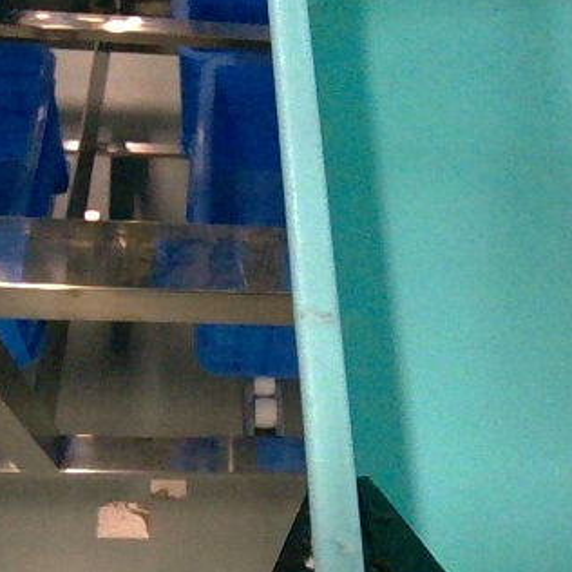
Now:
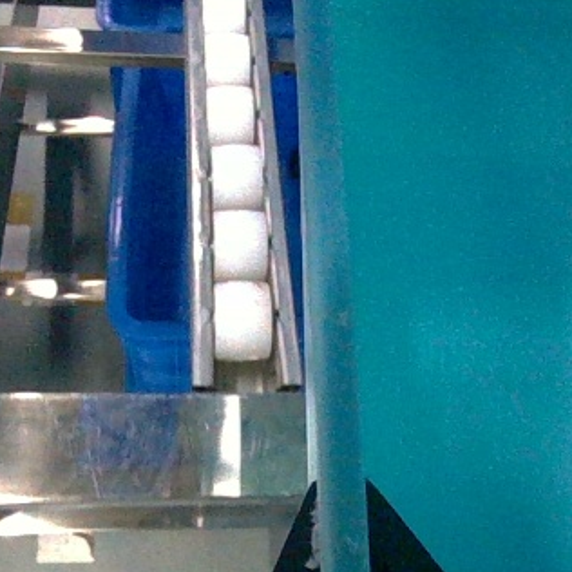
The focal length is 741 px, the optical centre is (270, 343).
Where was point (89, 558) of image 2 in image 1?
[145, 535]
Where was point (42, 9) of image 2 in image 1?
[113, 56]
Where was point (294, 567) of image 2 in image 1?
on the gripper
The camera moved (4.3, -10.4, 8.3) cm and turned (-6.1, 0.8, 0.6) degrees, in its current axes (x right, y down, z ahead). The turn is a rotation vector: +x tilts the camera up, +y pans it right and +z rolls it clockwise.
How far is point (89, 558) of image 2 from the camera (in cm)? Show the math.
In image 1: (145, 535)
Lens distortion: small
Corrected for the turn = (145, 535) rotated by (6.1, -0.8, -0.6) degrees = (139, 454)
Shift in y = 454 - 558 = -104 px
Pixels from centre = 454 - 343 = 111 px
Depth = (focal length · move down - pixels from centre · move ahead) / shift = (741 · (-10.4) - 111 · 8.3) / (-104) = (-7706.4 - 921.3) / (-104) = -8627.7 / (-104) = 83.0 cm
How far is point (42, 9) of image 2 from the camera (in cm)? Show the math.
In image 1: (113, 56)
Lens distortion: small
Corrected for the turn = (113, 56) rotated by (6.1, -0.8, -0.6) degrees = (91, -38)
Shift in x = 91 - 42 = 49 px
Pixels from centre = 91 - 270 = -179 px
Depth = (focal length · move right - pixels from centre · move ahead) / shift = (741 · 4.3 - (-179) · 8.3) / 49 = (3186.3 - (-1485.7)) / 49 = 4672 / 49 = 95.3 cm
